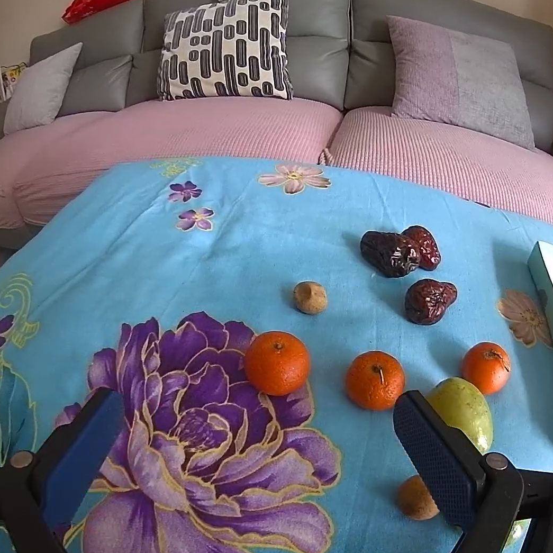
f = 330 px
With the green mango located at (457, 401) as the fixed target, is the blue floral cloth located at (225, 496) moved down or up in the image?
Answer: up
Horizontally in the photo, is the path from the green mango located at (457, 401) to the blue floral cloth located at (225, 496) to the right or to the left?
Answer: left
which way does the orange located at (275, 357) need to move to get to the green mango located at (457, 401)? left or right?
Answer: right
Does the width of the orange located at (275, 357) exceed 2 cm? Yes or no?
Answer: yes
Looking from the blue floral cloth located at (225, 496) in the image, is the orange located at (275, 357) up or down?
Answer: up
